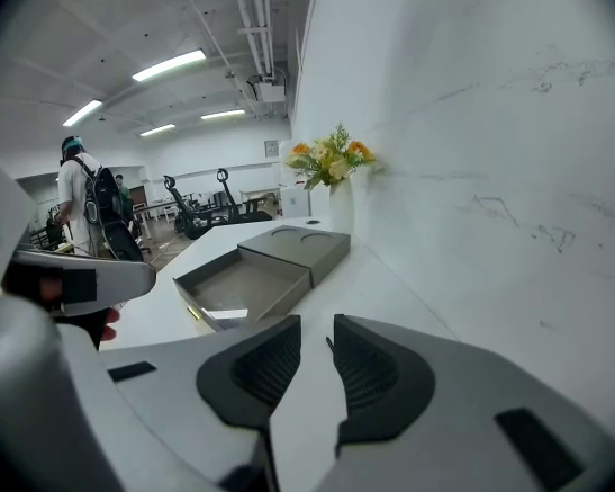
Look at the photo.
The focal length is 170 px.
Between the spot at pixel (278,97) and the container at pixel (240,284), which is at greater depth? spot at pixel (278,97)
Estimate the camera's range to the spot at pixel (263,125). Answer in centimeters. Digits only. 416.0
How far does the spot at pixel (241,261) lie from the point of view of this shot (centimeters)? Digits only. 43.2
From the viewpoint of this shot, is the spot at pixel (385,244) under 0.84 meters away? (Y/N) Y
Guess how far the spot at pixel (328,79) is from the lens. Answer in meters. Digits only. 0.572
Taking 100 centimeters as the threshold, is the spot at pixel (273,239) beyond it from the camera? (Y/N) N
